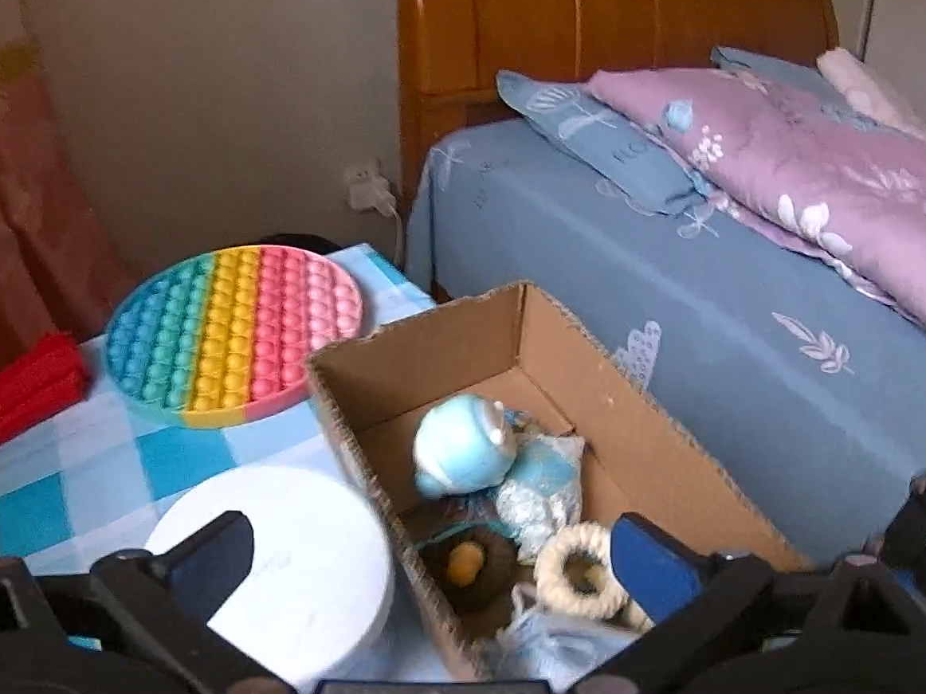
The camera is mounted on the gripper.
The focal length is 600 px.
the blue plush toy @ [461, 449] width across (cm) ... 5
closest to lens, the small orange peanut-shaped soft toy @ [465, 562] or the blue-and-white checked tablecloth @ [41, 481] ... small orange peanut-shaped soft toy
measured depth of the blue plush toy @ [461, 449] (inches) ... 11
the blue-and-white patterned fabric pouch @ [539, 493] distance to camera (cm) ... 28
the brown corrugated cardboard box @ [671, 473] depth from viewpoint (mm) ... 264
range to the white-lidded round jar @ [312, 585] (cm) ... 20
